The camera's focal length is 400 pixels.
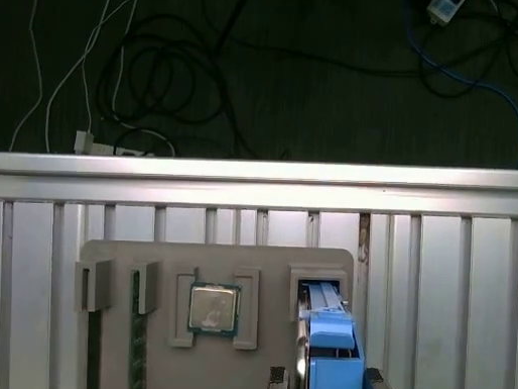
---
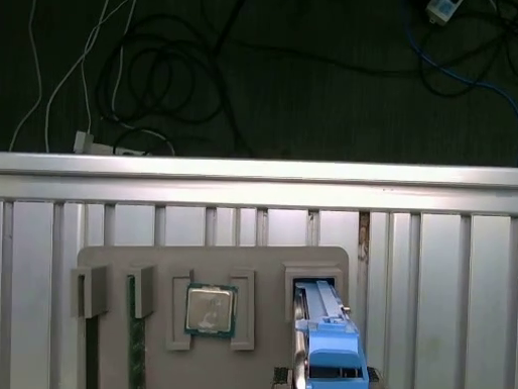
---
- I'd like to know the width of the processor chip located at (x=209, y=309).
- 1.4 in
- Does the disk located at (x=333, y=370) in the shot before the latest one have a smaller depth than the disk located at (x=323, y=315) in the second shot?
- Yes
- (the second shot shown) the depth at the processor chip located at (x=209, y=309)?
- 11.5 in
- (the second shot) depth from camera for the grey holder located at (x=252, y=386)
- 11.9 in
